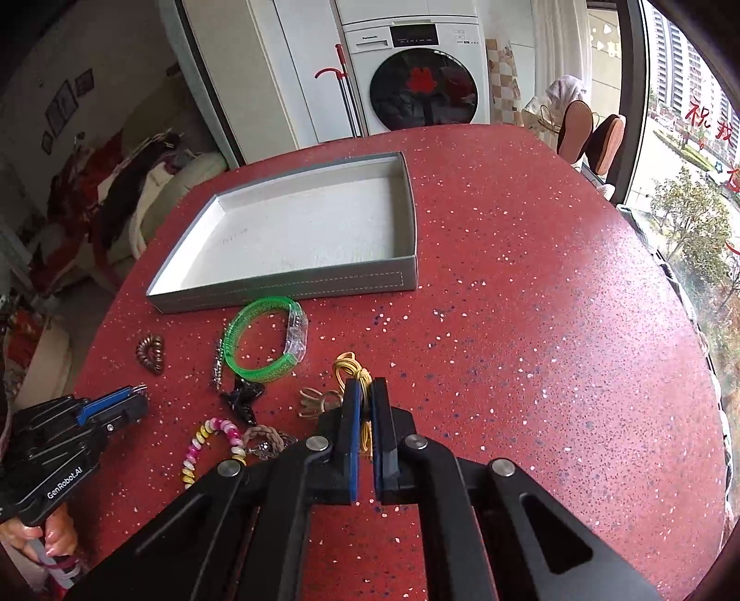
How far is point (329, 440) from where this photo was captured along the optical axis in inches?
3.01

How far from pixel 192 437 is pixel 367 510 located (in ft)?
0.486

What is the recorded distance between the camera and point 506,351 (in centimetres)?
17.8

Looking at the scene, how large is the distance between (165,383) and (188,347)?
0.045m

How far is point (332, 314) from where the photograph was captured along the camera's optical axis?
0.748 feet

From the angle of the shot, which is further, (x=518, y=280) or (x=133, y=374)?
(x=133, y=374)

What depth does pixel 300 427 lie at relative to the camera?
17.6cm

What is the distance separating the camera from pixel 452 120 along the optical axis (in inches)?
41.54

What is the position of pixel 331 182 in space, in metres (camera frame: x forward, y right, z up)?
(0.359, -0.042, 0.182)

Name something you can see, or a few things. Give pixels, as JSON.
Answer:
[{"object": "yellow cord hair tie", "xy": [349, 365]}]

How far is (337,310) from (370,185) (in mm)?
199

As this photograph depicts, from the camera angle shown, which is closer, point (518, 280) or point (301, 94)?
point (518, 280)

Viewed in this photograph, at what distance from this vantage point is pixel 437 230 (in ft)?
0.871

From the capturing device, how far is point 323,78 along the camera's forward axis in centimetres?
97.1

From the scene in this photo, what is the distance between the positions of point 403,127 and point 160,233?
3.790 ft

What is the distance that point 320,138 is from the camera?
1.253 m

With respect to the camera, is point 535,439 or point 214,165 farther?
point 214,165

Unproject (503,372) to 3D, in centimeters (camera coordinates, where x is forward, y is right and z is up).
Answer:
(16.9, 9.4, -3.8)
